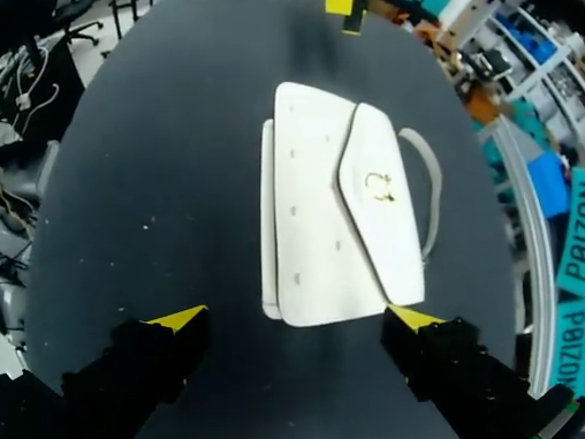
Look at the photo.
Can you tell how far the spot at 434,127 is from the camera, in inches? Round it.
Depth: 13 inches.
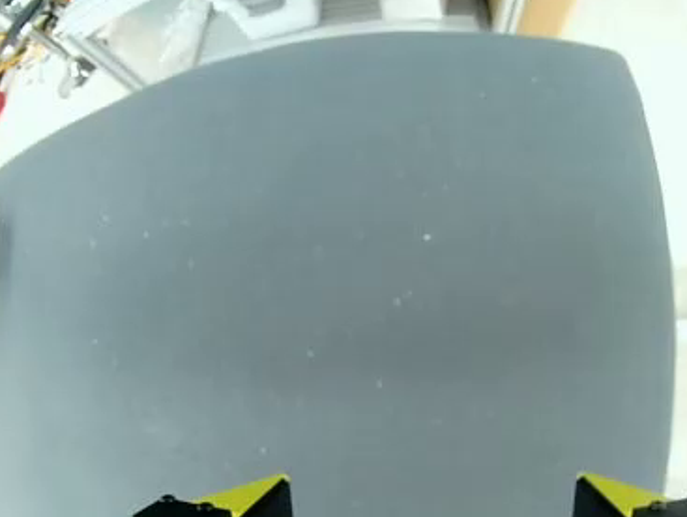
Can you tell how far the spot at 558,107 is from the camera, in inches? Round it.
Depth: 13 inches.
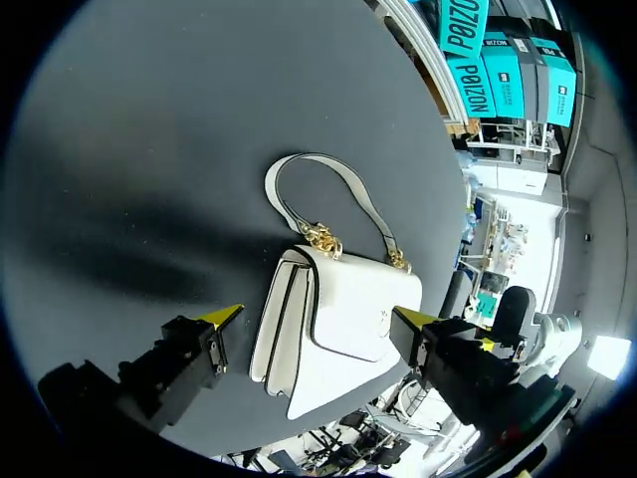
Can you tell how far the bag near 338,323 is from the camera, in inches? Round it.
Depth: 6 inches.
